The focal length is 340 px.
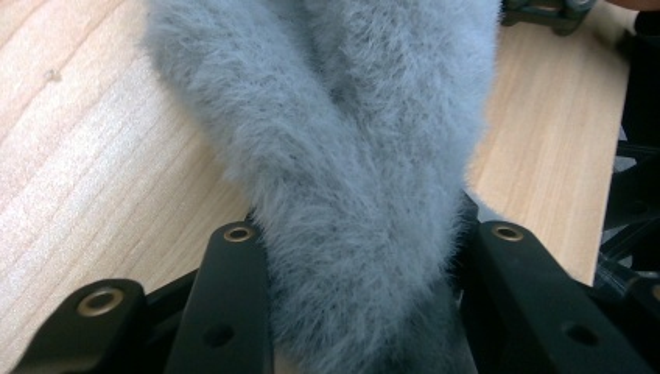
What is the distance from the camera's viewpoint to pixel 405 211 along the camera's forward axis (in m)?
0.076

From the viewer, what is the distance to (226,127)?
7.9cm

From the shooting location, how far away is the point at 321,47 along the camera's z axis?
83mm

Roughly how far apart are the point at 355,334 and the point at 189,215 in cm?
6.7

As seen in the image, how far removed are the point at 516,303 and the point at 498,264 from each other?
0.034ft

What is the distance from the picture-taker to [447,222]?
0.259 ft

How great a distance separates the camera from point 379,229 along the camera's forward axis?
7.5cm

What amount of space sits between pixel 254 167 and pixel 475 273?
0.178ft

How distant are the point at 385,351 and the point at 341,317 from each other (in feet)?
0.041

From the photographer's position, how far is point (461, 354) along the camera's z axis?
0.253 feet

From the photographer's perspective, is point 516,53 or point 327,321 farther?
point 516,53

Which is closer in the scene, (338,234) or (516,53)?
(338,234)

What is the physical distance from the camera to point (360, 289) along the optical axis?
2.88 inches

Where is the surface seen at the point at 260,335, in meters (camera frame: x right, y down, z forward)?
(-0.010, 0.022, 0.050)

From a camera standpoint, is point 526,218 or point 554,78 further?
point 554,78

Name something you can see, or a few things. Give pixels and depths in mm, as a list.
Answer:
- bunched sock (343, 141): 77 mm

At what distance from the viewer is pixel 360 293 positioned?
0.239 ft

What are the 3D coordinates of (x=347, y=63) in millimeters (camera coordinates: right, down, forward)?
(4, -28, 77)
